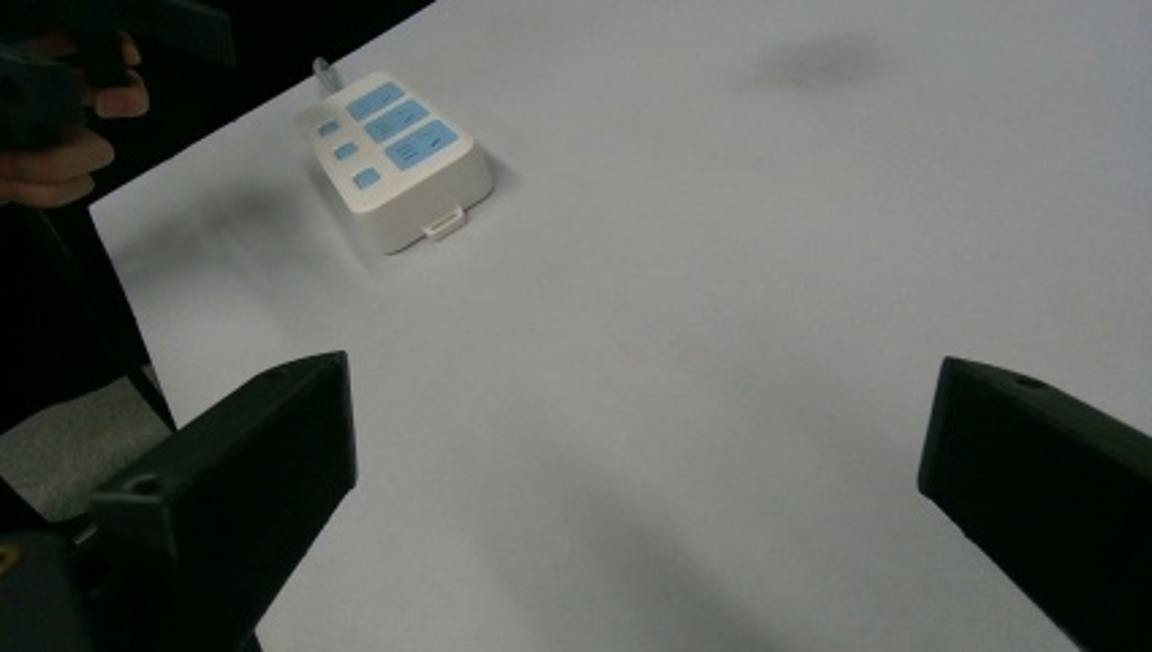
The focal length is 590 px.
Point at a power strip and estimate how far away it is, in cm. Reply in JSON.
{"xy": [400, 158], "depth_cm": 29.7}
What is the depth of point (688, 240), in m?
0.241
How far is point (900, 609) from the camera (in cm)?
14.1
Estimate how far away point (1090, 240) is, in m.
0.185
